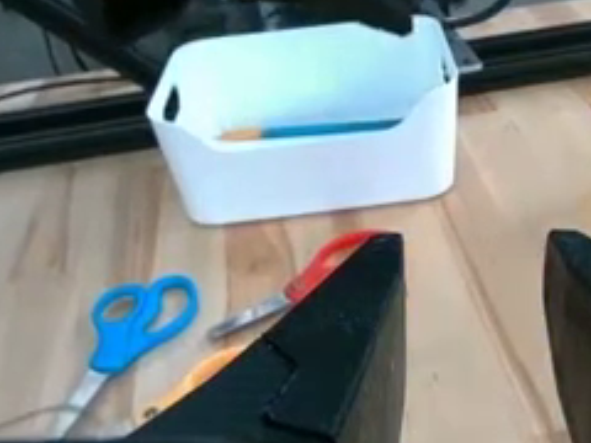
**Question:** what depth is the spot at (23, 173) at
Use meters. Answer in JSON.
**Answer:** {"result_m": 0.646}

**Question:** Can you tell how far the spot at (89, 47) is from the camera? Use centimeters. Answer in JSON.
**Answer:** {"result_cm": 60.2}

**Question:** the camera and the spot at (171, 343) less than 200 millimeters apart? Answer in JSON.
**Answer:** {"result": false}

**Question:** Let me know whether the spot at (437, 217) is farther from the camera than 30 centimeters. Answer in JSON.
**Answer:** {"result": true}

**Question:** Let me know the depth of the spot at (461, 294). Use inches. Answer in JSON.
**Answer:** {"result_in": 17.4}

